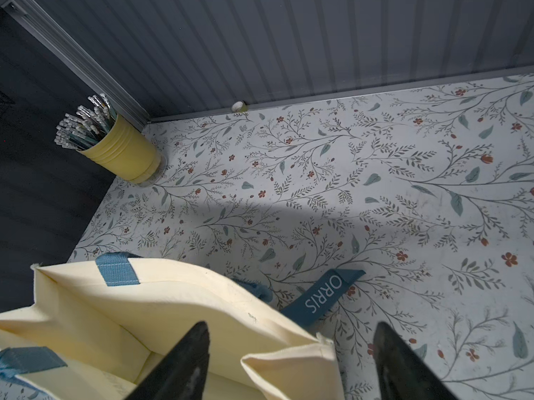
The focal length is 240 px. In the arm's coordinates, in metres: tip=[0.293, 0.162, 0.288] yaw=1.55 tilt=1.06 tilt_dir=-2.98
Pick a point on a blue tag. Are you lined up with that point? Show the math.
Blue tag: pixel (322, 296)
Where the gripper would land if lowered vertically: (320, 342)
Error right in the picture ~ -0.043 m
Error up in the picture ~ 0.068 m
Picture right, in the arm's axes = (cos(yaw), sin(yaw)) = (cos(1.55), sin(1.55)) = (0.021, 1.000)
Picture up, in the arm's axes = (-sin(yaw), cos(yaw)) = (-1.000, 0.021)
Move = error right * picture right + error up * picture up = -0.043 * (0.021, 1.000) + 0.068 * (-1.000, 0.021) = (-0.069, -0.042) m
Target = tip + move = (0.293, 0.162) + (-0.069, -0.042) = (0.224, 0.120) m
Distance to move = sqrt((-0.069)**2 + (-0.042)**2) = 0.081 m
Lined up (within 0.02 m)? 0.081 >= 0.02, so no
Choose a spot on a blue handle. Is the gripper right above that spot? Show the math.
Blue handle: pixel (116, 270)
Where the gripper would land if lowered vertically: (320, 342)
Error right in the picture ~ -0.177 m
Error up in the picture ~ 0.052 m
Picture right, in the arm's axes = (cos(yaw), sin(yaw)) = (cos(1.55), sin(1.55)) = (0.021, 1.000)
Picture up, in the arm's axes = (-sin(yaw), cos(yaw)) = (-1.000, 0.021)
Move = error right * picture right + error up * picture up = -0.177 * (0.021, 1.000) + 0.052 * (-1.000, 0.021) = (-0.056, -0.176) m
Target = tip + move = (0.293, 0.162) + (-0.056, -0.176) = (0.237, -0.014) m
Distance to move = sqrt((-0.056)**2 + (-0.176)**2) = 0.185 m
Lined up (within 0.02 m)? 0.185 >= 0.02, so no
